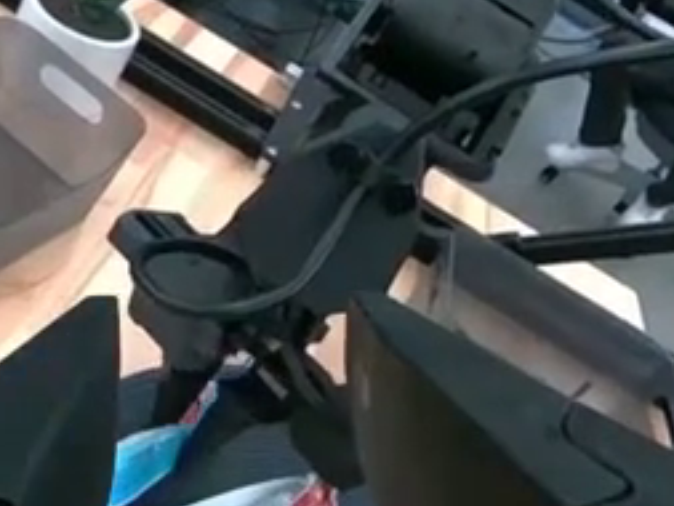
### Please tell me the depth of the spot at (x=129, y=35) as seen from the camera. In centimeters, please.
67.7 centimeters

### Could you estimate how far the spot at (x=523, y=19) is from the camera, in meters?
0.400 meters

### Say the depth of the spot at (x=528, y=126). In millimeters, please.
3641 millimeters

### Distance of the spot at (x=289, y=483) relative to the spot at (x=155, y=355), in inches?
4.5 inches

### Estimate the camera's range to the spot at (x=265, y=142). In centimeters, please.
77.4 centimeters

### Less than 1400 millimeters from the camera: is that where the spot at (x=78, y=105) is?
Yes

